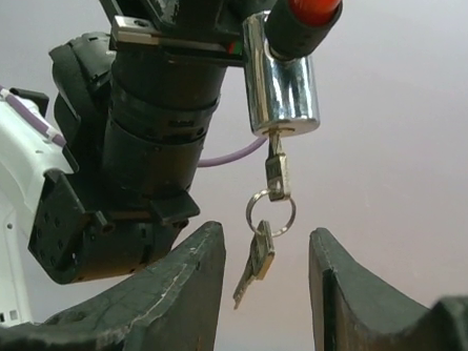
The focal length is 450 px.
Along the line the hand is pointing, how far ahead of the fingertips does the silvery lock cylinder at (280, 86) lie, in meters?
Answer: The silvery lock cylinder at (280, 86): 0.033 meters.
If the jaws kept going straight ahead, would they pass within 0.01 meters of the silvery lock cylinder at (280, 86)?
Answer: no
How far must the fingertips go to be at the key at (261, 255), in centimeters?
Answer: It's 1.3 centimeters.
